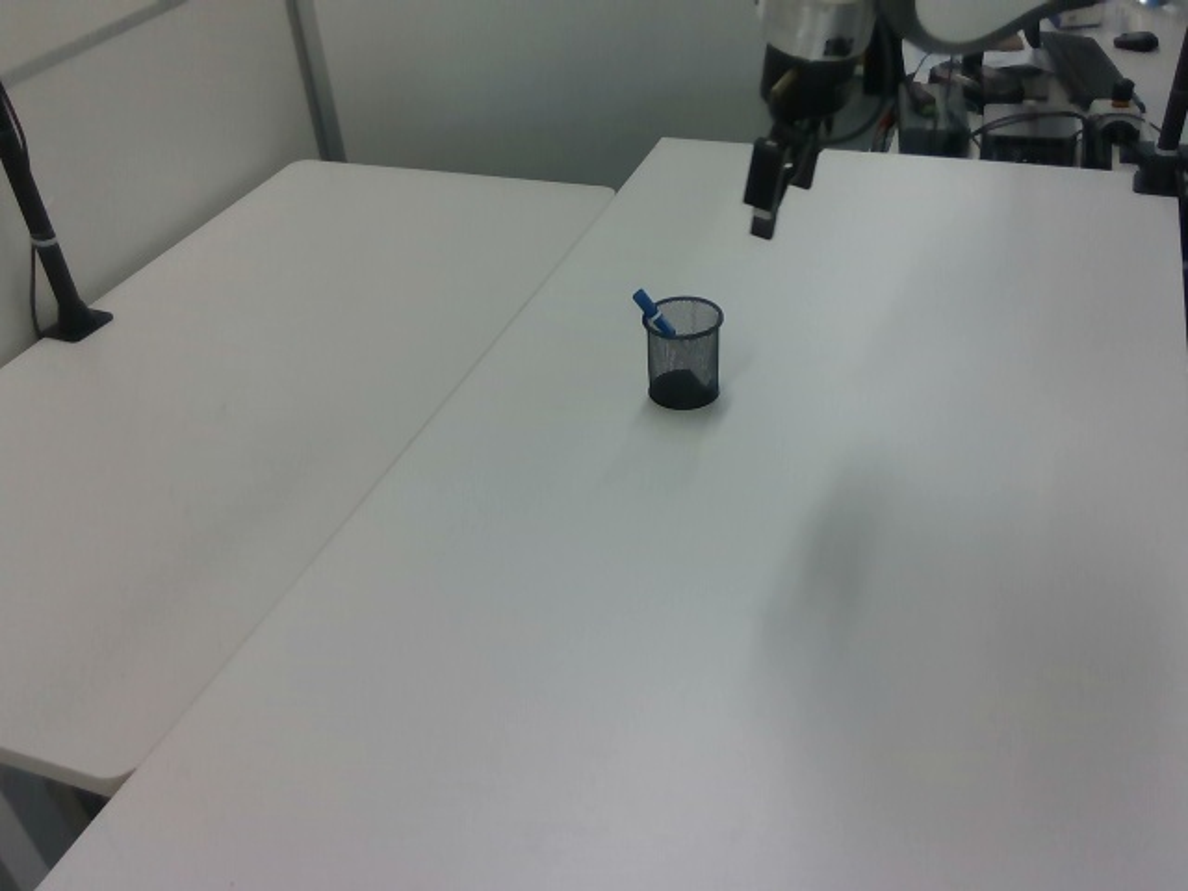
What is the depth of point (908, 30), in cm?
78.8
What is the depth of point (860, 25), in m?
0.877
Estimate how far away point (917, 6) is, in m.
0.763
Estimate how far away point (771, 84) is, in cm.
93.4
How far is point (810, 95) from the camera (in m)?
0.921
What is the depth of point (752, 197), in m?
0.968
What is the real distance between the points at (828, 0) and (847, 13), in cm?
1.9
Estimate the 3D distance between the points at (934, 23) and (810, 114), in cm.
17.5
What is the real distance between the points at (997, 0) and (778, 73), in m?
0.208
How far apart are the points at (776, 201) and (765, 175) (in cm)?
3.6
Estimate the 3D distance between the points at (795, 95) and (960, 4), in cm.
19.0
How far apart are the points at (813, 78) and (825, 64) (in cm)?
2.2
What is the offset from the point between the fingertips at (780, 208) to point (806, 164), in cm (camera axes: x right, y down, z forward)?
2.5, -4.3, 0.7
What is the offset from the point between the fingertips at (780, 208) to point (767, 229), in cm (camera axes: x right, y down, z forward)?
-1.9, 2.7, -4.4
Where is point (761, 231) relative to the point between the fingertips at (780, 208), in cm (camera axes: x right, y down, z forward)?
-2.4, 2.9, -4.3
